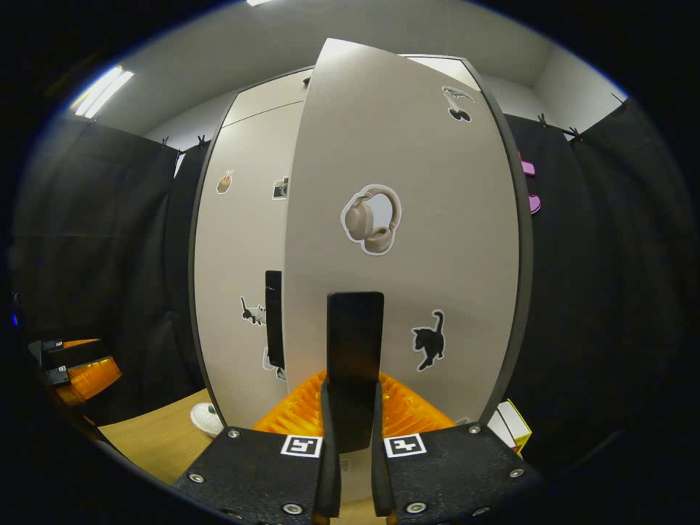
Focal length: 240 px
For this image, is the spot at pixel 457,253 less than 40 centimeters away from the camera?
Yes
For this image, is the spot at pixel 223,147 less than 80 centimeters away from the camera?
Yes
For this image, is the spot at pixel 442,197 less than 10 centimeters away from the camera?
No
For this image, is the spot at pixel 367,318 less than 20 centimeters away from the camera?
Yes
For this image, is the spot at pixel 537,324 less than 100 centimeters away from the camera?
Yes
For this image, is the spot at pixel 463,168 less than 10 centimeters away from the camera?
No
